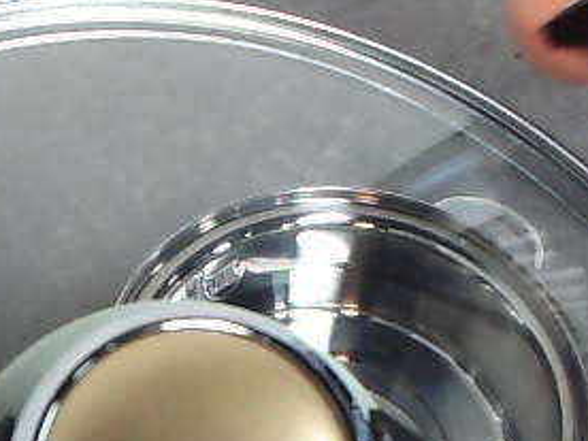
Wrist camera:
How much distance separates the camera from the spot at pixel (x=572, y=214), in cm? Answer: 26.5 cm
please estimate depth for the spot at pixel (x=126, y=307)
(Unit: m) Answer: 0.118 m
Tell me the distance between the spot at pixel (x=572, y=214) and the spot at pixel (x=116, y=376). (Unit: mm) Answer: 180 mm
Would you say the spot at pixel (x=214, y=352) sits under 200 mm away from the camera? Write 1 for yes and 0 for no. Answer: 1
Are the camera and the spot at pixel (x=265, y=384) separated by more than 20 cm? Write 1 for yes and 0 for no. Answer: 0
